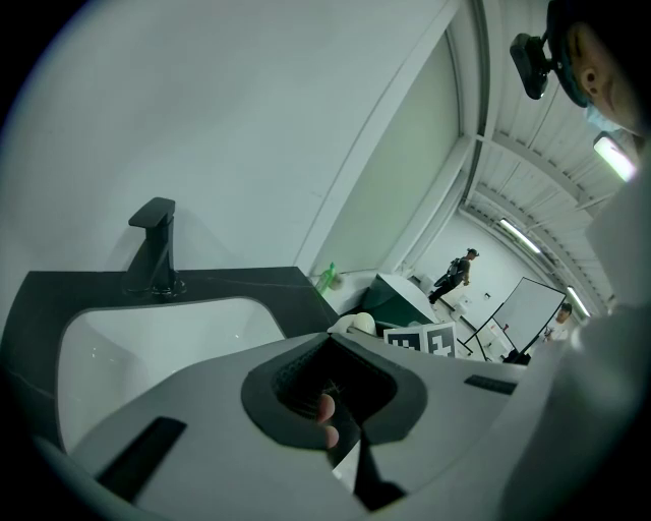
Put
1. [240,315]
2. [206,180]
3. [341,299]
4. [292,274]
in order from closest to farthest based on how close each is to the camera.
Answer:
[206,180] < [240,315] < [292,274] < [341,299]

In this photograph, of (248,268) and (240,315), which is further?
(248,268)

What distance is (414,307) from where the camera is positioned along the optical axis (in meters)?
1.029

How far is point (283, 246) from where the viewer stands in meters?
0.457

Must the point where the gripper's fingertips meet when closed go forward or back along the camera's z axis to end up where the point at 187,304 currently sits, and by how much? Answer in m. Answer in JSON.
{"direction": "forward", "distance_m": 0.132}

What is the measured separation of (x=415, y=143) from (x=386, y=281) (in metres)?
1.082

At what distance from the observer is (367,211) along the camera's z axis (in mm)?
994

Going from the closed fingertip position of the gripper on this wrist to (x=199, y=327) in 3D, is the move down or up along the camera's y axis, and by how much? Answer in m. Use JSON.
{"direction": "down", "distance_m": 0.099}

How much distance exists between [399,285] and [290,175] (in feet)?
5.298

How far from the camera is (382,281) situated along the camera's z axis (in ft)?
4.066

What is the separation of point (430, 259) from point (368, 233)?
3.964 m

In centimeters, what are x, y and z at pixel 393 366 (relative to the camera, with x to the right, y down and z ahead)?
(3.2, 5.2, 6.2)

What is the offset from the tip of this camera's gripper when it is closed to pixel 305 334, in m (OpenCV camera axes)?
(-0.056, 0.121, 0.222)

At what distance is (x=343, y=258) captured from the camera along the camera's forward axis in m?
1.206

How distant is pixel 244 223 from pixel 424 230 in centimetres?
296.4

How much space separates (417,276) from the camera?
4317 mm

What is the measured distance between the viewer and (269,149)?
26.2 centimetres

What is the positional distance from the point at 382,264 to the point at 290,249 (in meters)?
1.748

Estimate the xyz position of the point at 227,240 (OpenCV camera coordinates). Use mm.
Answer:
(-236, -44, 327)

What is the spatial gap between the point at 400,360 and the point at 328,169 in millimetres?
435

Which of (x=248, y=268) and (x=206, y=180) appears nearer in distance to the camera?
(x=206, y=180)

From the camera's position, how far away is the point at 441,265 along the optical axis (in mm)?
3894

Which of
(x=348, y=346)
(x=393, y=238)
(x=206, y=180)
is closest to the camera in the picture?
(x=348, y=346)

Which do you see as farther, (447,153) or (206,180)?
(447,153)

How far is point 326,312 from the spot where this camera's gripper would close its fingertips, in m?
0.327

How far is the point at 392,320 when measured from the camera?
4.012 feet

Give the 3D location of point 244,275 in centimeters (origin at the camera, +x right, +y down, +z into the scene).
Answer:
(-22.3, 4.5, 38.8)
